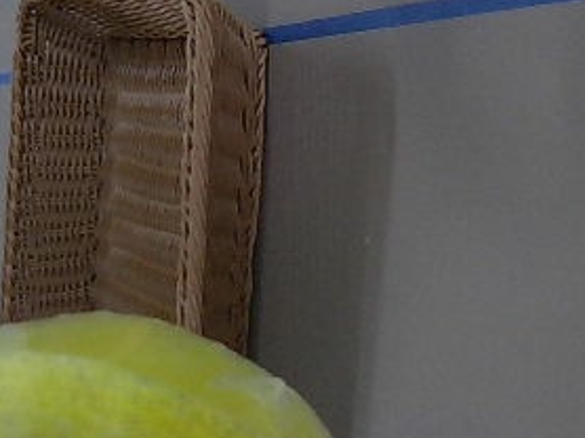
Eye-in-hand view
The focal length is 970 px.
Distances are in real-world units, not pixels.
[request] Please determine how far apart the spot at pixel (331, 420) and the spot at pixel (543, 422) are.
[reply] 13.7 cm
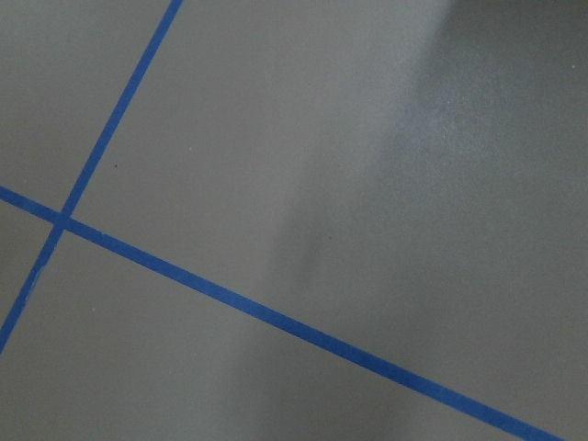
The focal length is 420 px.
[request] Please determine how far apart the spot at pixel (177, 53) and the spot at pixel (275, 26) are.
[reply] 8.5 cm
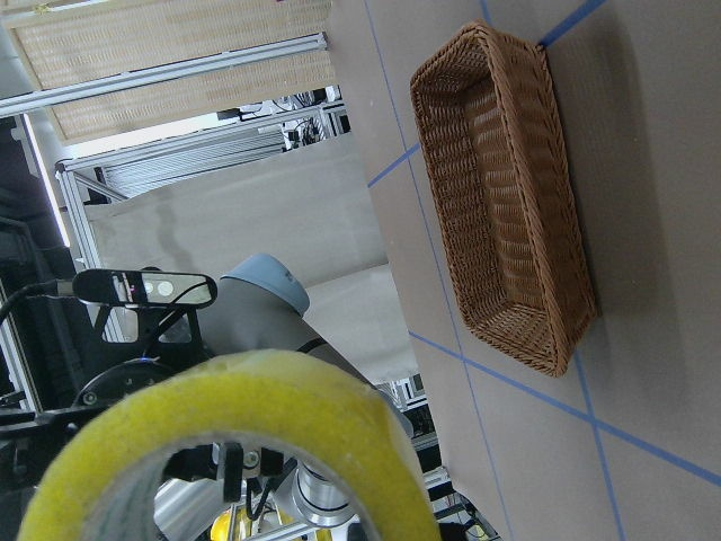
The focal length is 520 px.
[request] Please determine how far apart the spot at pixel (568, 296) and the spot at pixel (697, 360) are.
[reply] 11.5 cm
